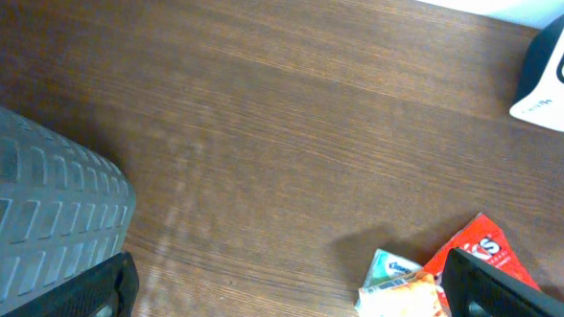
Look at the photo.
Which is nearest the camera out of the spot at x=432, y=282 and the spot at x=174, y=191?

spot at x=432, y=282

